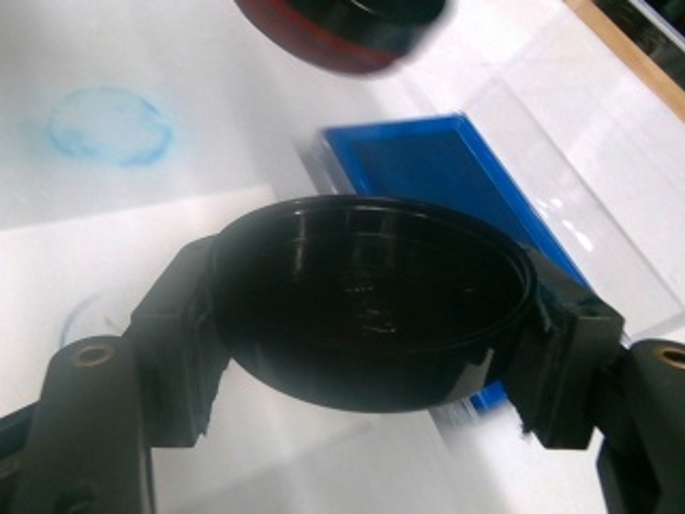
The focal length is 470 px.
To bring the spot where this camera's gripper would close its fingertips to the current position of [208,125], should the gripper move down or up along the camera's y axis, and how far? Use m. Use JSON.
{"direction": "up", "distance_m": 0.066}

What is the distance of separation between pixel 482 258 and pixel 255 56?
0.194 metres

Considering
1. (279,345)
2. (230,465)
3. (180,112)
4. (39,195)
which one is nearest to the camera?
(279,345)

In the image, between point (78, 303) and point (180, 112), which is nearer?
point (78, 303)

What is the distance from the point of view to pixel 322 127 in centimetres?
23.2

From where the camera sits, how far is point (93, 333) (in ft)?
0.477

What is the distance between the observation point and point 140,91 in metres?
0.206

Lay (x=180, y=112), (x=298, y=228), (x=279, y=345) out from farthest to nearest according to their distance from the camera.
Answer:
(x=180, y=112)
(x=298, y=228)
(x=279, y=345)

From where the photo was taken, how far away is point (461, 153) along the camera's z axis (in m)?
0.232

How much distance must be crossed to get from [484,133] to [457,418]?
0.170 m

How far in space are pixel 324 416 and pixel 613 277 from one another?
6.80 inches

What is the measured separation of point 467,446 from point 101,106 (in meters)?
0.201

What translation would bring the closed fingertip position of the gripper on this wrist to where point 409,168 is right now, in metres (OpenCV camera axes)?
(0.028, -0.047, 0.102)

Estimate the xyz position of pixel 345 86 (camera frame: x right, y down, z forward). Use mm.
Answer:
(1, -93, 255)

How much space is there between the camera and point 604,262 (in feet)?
0.810

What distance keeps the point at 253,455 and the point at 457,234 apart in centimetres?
9.3

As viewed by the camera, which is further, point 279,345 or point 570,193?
point 570,193

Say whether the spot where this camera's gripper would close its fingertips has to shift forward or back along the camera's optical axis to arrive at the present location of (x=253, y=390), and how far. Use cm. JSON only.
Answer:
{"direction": "forward", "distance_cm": 4.1}

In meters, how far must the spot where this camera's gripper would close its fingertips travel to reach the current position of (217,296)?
0.041

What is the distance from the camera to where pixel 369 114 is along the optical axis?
9.80 inches

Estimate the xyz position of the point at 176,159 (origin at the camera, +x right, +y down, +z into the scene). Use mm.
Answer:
(-70, -41, 192)

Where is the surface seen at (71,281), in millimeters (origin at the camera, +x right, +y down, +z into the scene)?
(-92, 8, 152)

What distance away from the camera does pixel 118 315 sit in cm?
15.1

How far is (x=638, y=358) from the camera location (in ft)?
0.216

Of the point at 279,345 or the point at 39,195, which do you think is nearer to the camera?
the point at 279,345

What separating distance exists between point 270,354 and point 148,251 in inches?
4.42

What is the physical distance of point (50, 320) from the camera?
0.143 meters
